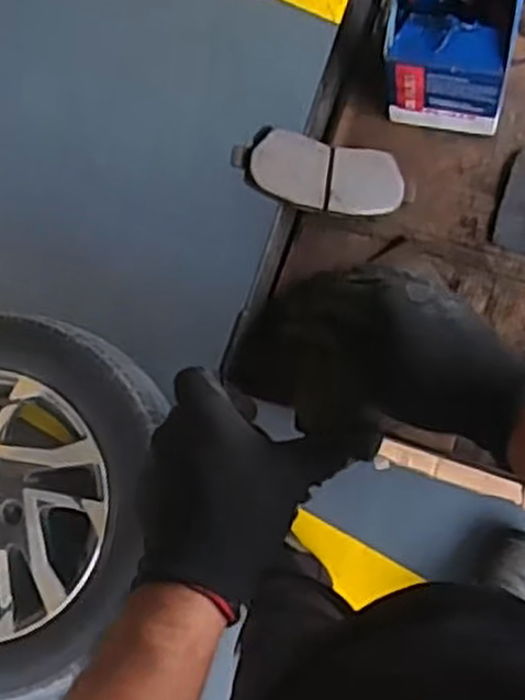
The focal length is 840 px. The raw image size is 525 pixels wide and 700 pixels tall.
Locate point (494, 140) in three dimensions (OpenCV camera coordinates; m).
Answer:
(0.162, -0.146, 0.580)

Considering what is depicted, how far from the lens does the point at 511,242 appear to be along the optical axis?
559mm

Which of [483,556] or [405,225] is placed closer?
[405,225]

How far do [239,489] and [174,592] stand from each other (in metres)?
0.060

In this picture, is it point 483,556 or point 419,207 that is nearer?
point 419,207

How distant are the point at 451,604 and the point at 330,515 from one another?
86.1 cm

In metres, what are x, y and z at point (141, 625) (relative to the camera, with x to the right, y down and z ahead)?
(-0.059, 0.134, 0.405)

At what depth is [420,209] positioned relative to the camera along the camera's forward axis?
1.886ft

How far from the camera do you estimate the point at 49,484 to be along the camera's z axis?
1.315 m

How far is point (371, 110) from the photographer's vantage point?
0.598 metres

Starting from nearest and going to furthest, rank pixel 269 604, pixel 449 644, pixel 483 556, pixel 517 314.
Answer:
pixel 449 644 → pixel 517 314 → pixel 269 604 → pixel 483 556

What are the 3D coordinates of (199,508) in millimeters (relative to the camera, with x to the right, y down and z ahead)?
(-33, 83, 438)

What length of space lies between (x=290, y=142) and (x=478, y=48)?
0.129 metres

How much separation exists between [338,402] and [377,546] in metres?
0.913

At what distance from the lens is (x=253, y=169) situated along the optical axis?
1.774 ft

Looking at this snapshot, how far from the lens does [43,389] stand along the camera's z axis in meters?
1.332

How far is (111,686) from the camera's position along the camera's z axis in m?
0.389

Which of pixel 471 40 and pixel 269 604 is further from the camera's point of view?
pixel 269 604

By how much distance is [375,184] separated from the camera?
563 mm

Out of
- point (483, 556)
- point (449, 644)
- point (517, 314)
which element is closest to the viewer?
point (449, 644)

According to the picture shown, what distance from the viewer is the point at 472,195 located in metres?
0.572

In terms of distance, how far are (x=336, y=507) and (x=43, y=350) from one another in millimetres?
540

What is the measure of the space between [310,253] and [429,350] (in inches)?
6.34
